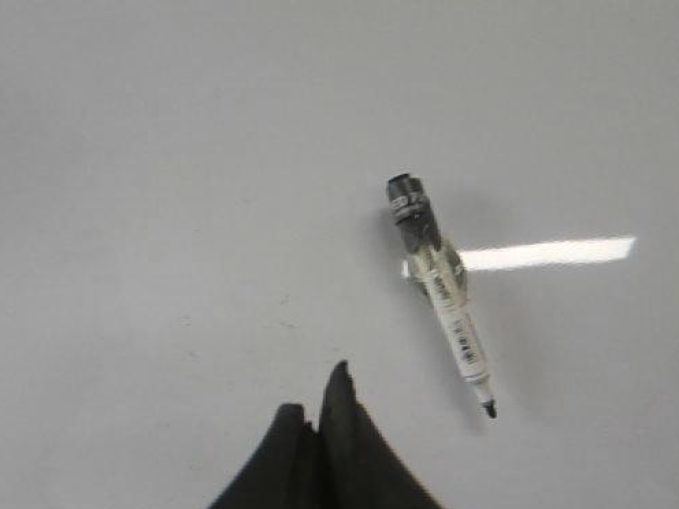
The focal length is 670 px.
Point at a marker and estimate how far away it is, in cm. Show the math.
Location: (437, 267)
Edge pixels: (391, 180), (489, 374)
Apparent size = sqrt((489 - 391)^2 + (374 - 180)^2) = 217 px
Actual size: about 11.3 cm
Distance from the camera = focal length * actual size / apparent size = 670 * 11.3 / 217 = 34.9 cm
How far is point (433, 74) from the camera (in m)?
0.373
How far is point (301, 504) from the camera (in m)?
0.092
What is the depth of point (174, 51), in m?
0.386
